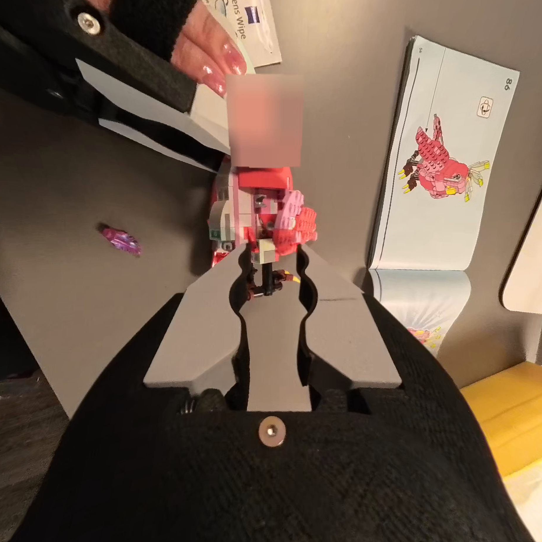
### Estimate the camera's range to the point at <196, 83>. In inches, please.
4.0

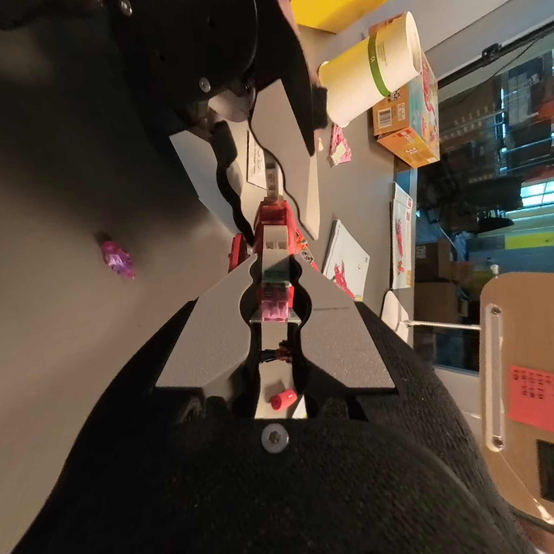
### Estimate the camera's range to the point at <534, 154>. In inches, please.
132.8

